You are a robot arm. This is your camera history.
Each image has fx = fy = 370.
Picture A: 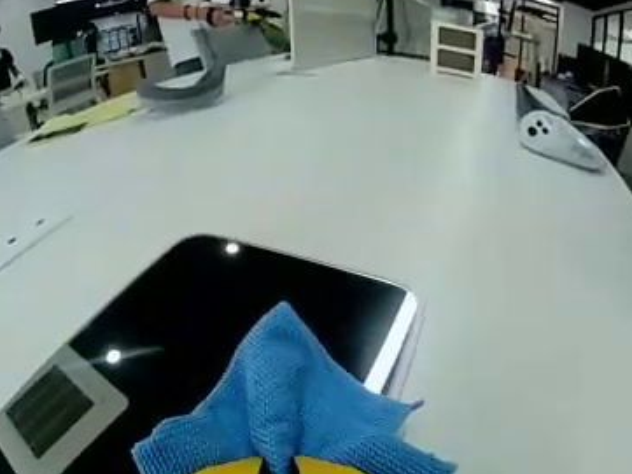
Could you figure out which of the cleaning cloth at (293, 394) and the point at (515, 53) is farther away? the point at (515, 53)
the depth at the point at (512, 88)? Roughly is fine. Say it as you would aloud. one hundred five centimetres
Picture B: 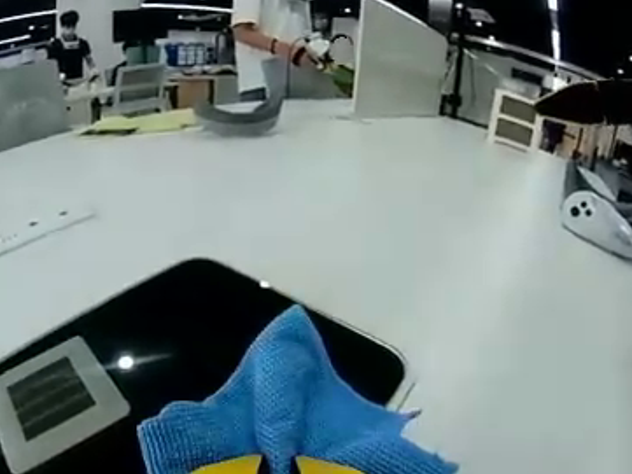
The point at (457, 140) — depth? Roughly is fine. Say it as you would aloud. ninety-three centimetres
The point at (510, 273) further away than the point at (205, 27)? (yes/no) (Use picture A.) no
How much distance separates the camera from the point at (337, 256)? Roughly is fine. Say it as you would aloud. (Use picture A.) twenty-three centimetres
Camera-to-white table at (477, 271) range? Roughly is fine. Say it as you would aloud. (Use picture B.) twenty-eight centimetres
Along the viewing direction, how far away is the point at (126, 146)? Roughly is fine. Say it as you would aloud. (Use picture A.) forty-six centimetres
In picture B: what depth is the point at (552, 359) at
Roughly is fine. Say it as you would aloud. nineteen centimetres
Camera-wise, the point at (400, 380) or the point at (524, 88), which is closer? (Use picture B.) the point at (400, 380)
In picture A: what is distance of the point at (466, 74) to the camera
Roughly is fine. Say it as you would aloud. one hundred twelve centimetres
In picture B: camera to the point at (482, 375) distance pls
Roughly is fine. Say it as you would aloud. eighteen centimetres
